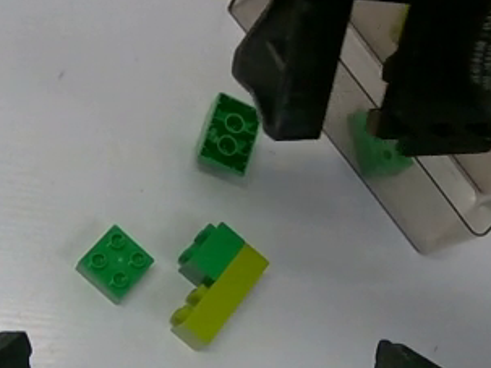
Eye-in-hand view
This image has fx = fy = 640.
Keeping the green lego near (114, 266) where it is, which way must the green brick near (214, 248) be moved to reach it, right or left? left
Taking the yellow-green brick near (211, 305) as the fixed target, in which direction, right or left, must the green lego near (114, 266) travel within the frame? right
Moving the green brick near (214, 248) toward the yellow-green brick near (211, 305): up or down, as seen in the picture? down
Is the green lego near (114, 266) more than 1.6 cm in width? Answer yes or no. yes
